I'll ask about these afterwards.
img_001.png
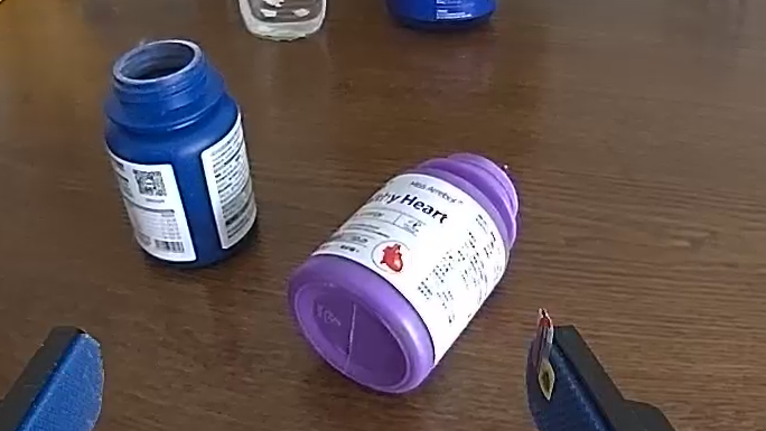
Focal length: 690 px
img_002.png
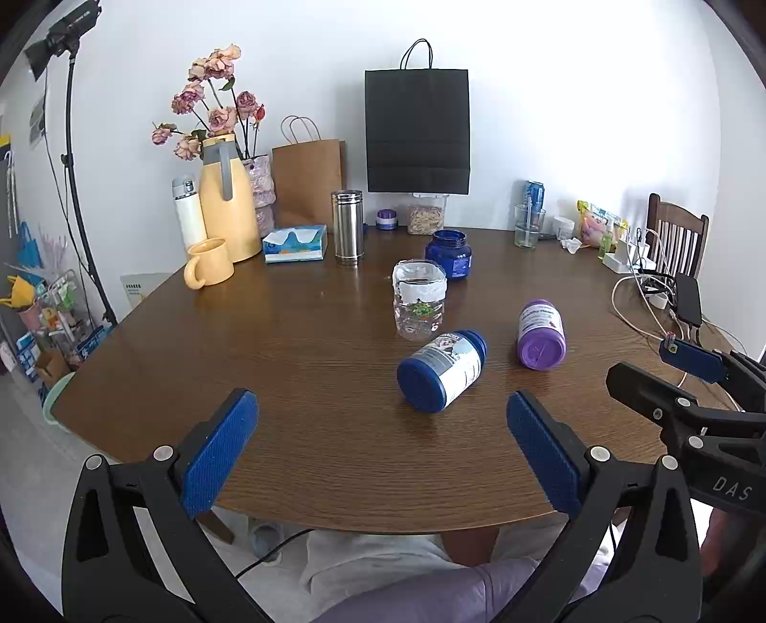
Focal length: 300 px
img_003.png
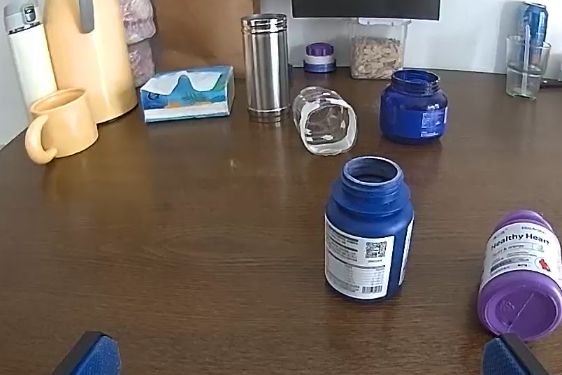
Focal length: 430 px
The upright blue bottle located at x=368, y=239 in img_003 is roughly 2.4 inches across.
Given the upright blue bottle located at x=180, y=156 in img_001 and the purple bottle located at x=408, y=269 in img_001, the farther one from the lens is the upright blue bottle.
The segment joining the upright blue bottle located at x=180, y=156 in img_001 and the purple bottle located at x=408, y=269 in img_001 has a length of 4.3 inches.
